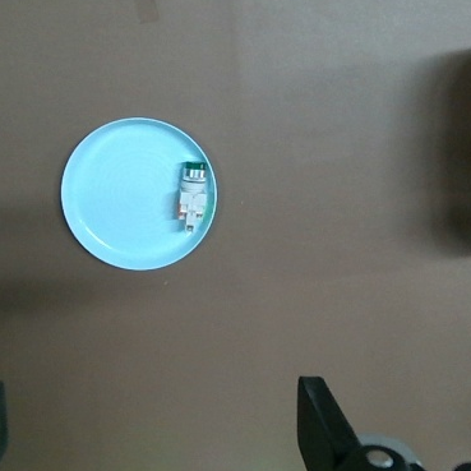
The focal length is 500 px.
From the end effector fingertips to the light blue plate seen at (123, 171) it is 443 mm.
